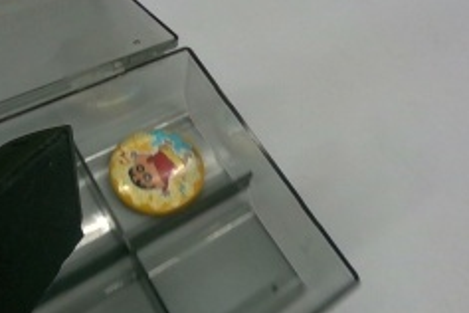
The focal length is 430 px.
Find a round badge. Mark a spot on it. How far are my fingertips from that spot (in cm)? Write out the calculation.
Where the fingertips would meet: at (284, 155), depth ≈ 11.4 cm
Round badge: at (155, 169), depth ≈ 20.4 cm
Ahead = object depth - fingertip depth = 20.4 - 11.4 = 9.0 cm
Right of the fingertips ≈ -5.3 cm
Down from the fingertips ≈ 1.3 cm
Distance = √(ahead² + right² + down²) = √(9.0² + (-5.3)² + 1.3²) = 10.5 cm
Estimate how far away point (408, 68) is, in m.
0.28
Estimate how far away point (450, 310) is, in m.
0.20
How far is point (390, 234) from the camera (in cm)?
21.7
